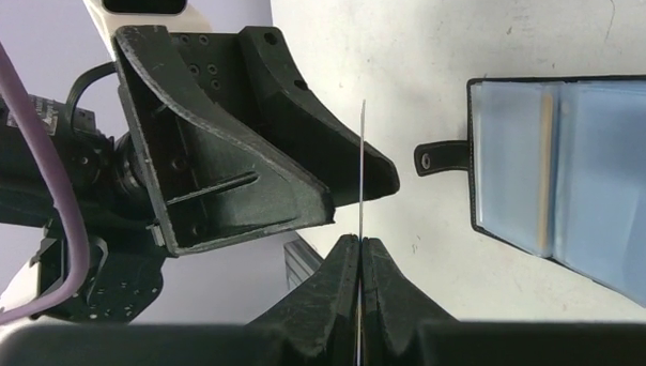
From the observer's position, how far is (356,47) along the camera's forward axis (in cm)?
44.6

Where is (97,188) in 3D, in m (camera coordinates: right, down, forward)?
(-0.127, 0.003, 0.275)

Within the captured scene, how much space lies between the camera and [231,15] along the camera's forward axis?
0.71 metres

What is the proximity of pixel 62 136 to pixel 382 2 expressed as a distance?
0.852ft

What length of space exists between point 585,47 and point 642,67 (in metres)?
0.03

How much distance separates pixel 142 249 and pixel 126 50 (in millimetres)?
146

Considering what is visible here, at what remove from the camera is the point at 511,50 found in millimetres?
260

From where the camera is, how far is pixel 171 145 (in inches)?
8.12

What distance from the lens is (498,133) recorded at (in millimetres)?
270

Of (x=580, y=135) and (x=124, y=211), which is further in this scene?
(x=124, y=211)

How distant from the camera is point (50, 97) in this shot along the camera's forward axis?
2.126 feet

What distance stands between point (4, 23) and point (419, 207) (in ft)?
1.86

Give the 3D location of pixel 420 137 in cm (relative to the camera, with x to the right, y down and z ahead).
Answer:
(7.9, -3.6, 36.8)

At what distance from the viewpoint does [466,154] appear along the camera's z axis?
0.31m

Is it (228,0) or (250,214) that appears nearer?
(250,214)

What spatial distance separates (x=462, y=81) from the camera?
1.010 feet

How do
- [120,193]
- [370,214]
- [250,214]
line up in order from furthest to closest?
[370,214] > [120,193] > [250,214]

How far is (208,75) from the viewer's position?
22.4 cm

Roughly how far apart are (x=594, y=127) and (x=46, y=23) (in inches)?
26.07

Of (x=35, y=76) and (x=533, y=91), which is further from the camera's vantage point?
(x=35, y=76)

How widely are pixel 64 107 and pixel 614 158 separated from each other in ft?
0.94

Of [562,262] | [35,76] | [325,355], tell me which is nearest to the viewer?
[325,355]

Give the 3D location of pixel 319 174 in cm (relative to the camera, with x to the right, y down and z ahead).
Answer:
(-0.1, -0.4, 21.0)
